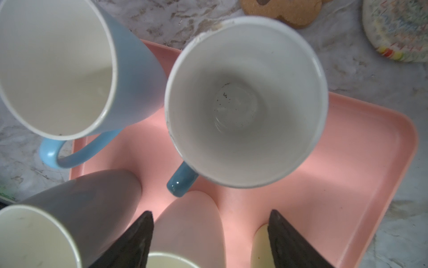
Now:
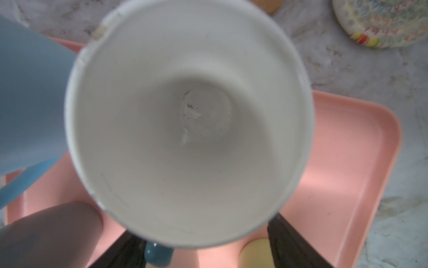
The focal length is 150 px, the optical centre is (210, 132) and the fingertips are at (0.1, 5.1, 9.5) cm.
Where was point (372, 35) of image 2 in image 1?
[397, 49]
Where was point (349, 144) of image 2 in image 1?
[366, 146]
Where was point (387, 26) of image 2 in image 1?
[412, 43]
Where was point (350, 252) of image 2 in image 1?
[358, 245]
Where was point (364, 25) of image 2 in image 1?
[390, 41]
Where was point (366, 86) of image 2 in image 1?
[388, 95]
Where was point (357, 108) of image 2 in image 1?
[377, 114]
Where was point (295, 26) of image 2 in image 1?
[326, 37]
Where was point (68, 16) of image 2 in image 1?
[135, 18]
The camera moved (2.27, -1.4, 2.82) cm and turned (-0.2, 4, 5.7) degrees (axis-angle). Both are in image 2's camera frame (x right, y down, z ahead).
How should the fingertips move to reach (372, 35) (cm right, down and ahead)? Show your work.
Match in image 1: (397, 49)
Lens distortion: small
With the camera's turn undone = (397, 49) rotated by (0.2, -4, -5.7) degrees = (365, 38)
Parallax in x = 365 - 372 = -7 px, too small to triangulate
Estimated depth ≈ 13.2 cm
Right of the camera ≈ 14.2 cm
Down from the camera ≈ -8.0 cm
From the fingertips = (right, down, depth) - fingertips = (14.2, -8.0, 13.2) - (0.1, 5.1, 9.5) = (14.1, -13.1, 3.7) cm
Between the fingers? no
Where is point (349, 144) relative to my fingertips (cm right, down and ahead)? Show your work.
Match in image 1: (366, 146)
Lens distortion: small
With the camera's turn undone = (366, 146) rotated by (0.2, -4, -5.7) degrees = (346, 131)
Parallax in y = 131 - 144 = -13 px
Pixels from centre = 131 - 132 = -1 px
Depth = (focal length · move down - pixels from centre · move ahead) / parallax = (150 · (-1.4) - (-1) · 2.82) / (-13) = (-210 - (-2.82)) / (-13) = -207.18 / (-13) = 15.9 cm
Right of the camera = (x - centre x) · depth / focal length = (349 - 210) · 15.9 / 150 = 14.7 cm
Down from the camera = (y - centre y) · depth / focal length = (144 - 132) · 15.9 / 150 = 1.3 cm
From the fingertips = (right, down, depth) - fingertips = (14.7, 1.3, 15.9) - (0.1, 5.1, 9.5) = (14.6, -3.8, 6.4) cm
Between the fingers? no
